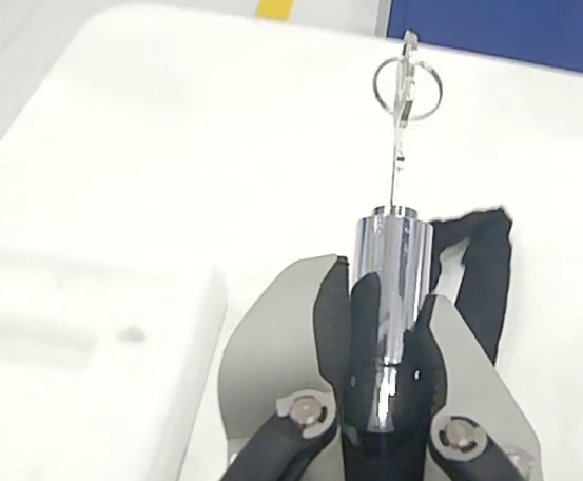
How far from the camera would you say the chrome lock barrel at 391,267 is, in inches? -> 4.4
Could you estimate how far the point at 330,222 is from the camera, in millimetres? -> 352
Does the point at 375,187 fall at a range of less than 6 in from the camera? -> nope
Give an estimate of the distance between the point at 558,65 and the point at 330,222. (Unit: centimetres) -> 91.5
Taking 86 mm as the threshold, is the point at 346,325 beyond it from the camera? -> yep
